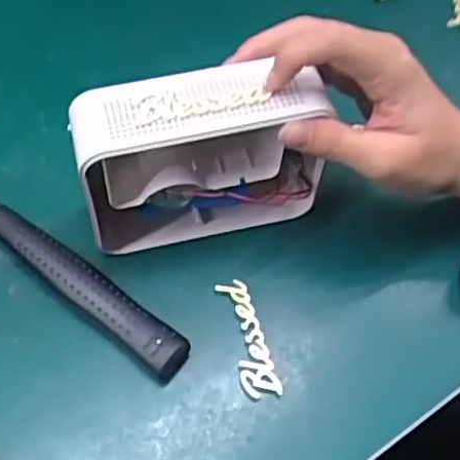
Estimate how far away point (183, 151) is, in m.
0.330
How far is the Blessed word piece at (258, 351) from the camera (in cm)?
35.5
